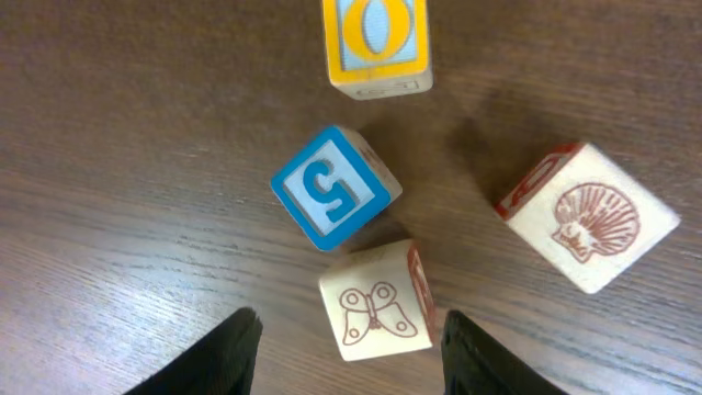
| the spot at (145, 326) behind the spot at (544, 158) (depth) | 57 millimeters |
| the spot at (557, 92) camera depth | 120 millimeters |
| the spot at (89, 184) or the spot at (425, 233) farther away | The spot at (89, 184) |
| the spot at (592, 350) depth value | 125 millimeters |
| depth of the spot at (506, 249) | 129 millimeters |
